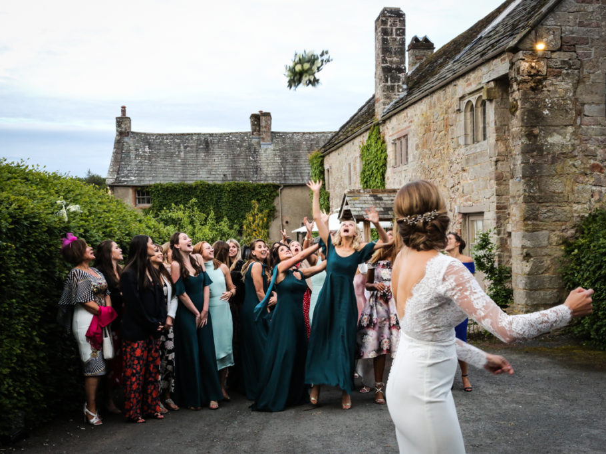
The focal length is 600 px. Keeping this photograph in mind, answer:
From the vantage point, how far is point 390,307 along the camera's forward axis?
7.08 meters

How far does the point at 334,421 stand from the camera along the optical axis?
20.5 ft

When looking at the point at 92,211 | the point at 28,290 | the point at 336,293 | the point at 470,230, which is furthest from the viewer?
the point at 470,230

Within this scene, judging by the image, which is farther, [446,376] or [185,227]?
[185,227]

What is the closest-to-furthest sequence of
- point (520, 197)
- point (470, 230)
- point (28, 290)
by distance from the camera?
point (28, 290), point (520, 197), point (470, 230)

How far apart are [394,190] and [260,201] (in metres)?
18.7

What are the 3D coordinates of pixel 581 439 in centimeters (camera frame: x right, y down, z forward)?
(258, 197, 547)

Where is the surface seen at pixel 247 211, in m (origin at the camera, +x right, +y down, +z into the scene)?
(-3.29, -0.94, 35.23)

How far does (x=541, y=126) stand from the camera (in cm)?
1090

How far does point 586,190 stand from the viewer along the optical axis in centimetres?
1109

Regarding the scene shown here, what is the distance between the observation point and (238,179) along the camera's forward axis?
3652 centimetres

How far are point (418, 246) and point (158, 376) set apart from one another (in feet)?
14.8

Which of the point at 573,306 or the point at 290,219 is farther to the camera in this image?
the point at 290,219

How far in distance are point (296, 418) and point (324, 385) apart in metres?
0.97

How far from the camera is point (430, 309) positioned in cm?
288

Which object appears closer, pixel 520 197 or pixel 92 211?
pixel 92 211

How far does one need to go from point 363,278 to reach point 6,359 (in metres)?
4.11

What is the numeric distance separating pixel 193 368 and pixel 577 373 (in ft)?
17.0

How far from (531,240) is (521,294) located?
1.04 m

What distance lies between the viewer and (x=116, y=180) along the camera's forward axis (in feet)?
117

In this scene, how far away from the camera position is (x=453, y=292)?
2.77 meters

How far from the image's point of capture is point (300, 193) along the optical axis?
36573 millimetres

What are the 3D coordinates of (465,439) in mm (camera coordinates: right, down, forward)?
(1525, 2000, 5573)
